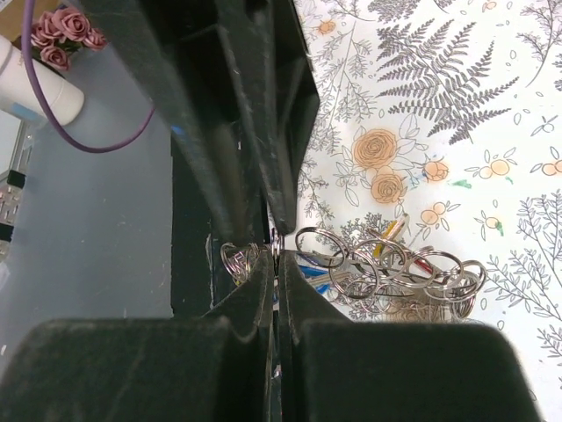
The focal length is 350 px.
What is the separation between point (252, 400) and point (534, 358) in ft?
0.734

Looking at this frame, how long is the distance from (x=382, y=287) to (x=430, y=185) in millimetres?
89

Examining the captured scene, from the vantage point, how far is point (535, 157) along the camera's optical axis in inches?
9.55

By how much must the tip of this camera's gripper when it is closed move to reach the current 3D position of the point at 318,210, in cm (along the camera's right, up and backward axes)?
(3.5, 2.3, -16.4)

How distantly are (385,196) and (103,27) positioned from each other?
0.755 feet

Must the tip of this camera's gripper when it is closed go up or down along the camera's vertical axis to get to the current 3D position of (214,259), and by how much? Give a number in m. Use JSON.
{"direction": "down", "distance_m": 0.027}

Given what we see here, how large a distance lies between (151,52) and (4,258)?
642 mm

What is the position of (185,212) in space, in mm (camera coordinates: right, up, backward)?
(-110, 3, -397)

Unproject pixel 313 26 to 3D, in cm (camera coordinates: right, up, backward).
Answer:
(3.8, 21.8, -39.7)

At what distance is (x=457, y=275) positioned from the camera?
23.6 centimetres

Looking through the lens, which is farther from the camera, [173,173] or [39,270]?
[39,270]

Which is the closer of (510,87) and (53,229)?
(510,87)

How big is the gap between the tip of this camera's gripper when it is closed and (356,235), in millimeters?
153

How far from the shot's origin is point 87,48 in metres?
0.701

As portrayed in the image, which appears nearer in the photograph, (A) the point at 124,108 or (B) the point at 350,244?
(B) the point at 350,244

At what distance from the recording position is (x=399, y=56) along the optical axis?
0.326 m

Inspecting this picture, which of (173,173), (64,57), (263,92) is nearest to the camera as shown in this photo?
(263,92)

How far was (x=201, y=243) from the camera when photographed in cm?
36.8

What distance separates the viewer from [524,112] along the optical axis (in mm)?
256

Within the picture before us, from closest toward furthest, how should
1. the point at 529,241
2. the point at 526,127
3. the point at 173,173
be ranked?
the point at 529,241
the point at 526,127
the point at 173,173

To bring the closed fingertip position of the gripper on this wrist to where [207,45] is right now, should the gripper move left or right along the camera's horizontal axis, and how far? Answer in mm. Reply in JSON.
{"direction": "left", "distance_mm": 30}

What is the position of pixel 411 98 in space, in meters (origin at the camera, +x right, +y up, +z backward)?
(0.116, 0.103, -0.305)

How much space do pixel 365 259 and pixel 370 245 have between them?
1.6 cm

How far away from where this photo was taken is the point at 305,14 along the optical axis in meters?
0.413

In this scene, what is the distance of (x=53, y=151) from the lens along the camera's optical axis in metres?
0.625

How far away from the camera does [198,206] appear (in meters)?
0.390

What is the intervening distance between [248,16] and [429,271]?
0.207m
